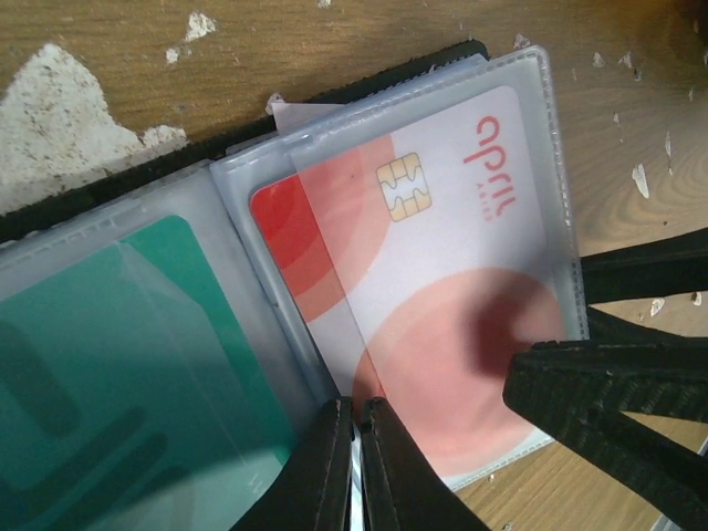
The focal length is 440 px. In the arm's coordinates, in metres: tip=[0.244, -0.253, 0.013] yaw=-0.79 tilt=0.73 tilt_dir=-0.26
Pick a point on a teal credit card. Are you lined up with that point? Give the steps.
Teal credit card: pixel (144, 420)
Going straight down, the gripper lands at: (355, 425)
Gap right in the picture ≈ -0.043 m
Gap up in the picture ≈ 0.016 m
Picture right, in the arm's axes = (cos(yaw), sin(yaw)) = (cos(-0.79), sin(-0.79)) = (0.704, -0.710)
Picture up, in the arm's axes = (-sin(yaw), cos(yaw)) = (0.710, 0.704)
Move = gap right * picture right + gap up * picture up = -0.043 * (0.704, -0.710) + 0.016 * (0.710, 0.704) = (-0.019, 0.042) m
Target = tip + move = (0.244, -0.253) + (-0.019, 0.042) = (0.225, -0.211) m
Distance to move = sqrt((-0.019)^2 + 0.042^2) = 0.046 m
Lined up (within 0.02 m)? 0.046 >= 0.02, so no
